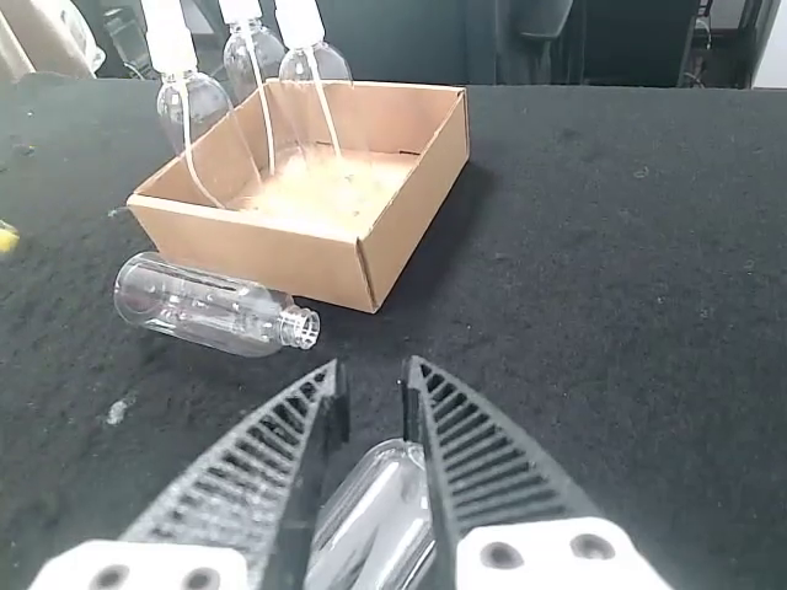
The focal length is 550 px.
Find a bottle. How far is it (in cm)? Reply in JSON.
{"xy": [234, 316], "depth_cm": 26.0}
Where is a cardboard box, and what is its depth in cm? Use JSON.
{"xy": [304, 251], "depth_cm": 26.4}
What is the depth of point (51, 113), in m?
0.52
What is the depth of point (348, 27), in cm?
64.1
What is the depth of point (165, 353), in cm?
28.3
